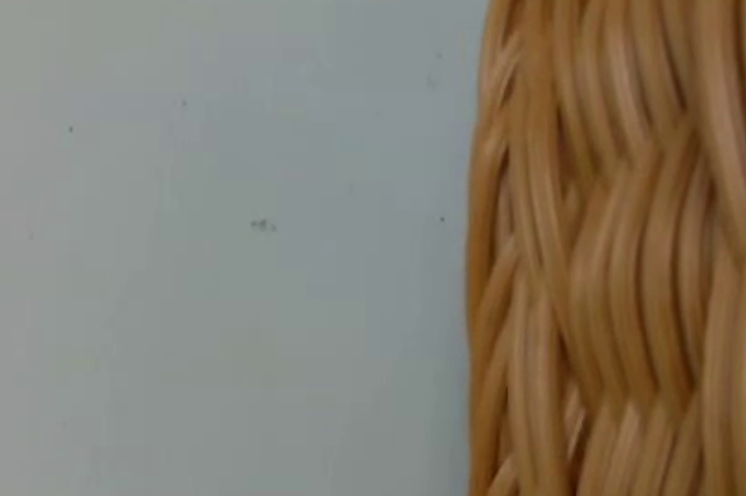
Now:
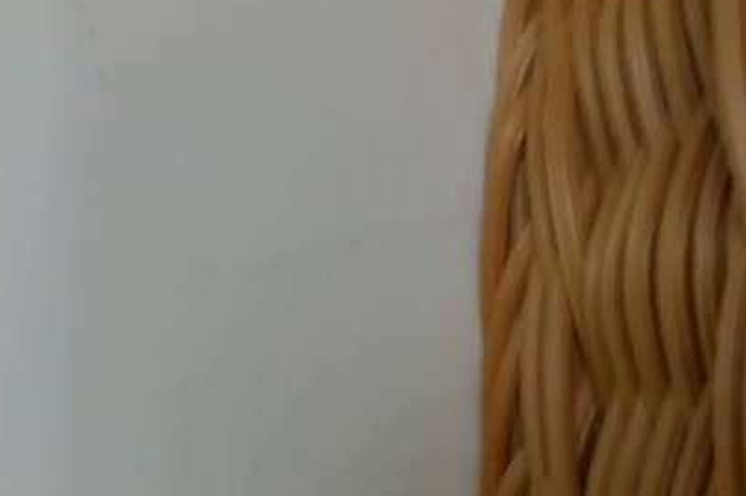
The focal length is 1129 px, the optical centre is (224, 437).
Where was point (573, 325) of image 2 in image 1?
moved
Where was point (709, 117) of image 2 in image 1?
moved
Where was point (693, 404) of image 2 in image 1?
moved
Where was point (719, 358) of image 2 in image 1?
moved
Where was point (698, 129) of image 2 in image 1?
moved
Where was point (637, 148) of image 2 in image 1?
moved
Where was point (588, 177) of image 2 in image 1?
moved
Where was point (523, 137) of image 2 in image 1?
moved
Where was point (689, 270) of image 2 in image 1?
moved
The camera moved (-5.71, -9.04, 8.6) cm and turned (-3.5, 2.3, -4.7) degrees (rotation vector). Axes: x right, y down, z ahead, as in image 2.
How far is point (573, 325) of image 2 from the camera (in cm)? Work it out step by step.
In image 1: it moved, so can't triangulate
Estimated depth ≈ 12.4 cm
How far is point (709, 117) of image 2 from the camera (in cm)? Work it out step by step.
In image 1: it moved, so can't triangulate
Estimated depth ≈ 10.6 cm
